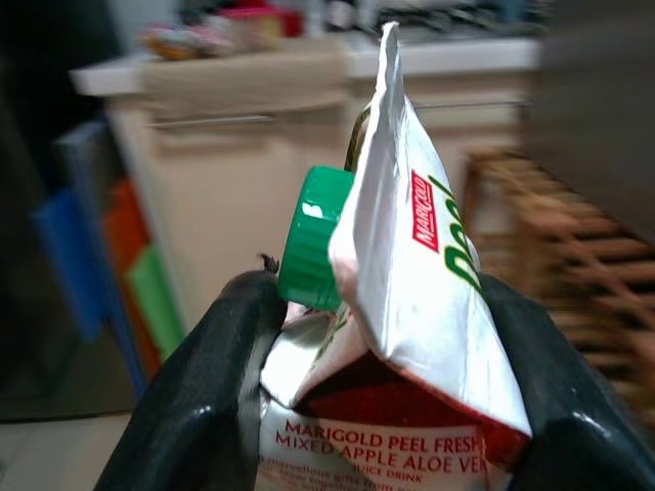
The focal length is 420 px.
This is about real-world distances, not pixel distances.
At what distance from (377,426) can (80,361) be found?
1045 millimetres

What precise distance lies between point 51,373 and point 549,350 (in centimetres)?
112.5

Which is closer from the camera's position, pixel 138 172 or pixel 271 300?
pixel 271 300

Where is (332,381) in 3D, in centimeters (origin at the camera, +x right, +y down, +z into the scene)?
(0.0, 2.0, 6.3)

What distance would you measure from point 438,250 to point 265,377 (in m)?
0.036

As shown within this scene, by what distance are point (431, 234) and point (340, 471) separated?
4.1 centimetres

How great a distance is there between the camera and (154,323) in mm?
839

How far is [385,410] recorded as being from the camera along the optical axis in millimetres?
62

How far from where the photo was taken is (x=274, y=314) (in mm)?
81

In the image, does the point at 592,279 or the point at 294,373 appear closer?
the point at 294,373

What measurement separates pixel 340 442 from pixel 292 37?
1009mm

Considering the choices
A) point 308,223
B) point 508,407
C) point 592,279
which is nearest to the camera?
point 508,407

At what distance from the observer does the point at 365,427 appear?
0.063 metres

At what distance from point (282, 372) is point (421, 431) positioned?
0.081ft

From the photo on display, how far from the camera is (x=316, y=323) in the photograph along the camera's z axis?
0.269ft

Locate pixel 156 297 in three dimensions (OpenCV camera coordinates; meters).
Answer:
(-0.351, 0.101, 0.841)

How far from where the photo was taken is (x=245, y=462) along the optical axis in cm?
6.4

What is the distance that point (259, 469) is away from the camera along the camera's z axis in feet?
0.233

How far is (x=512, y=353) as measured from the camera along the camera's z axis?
6.6cm

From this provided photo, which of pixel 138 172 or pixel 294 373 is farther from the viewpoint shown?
pixel 138 172

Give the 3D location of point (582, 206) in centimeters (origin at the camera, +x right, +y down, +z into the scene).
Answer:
(32.1, -5.2, 52.6)

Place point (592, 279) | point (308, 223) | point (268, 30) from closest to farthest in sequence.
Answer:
point (308, 223)
point (592, 279)
point (268, 30)

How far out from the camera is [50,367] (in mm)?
925
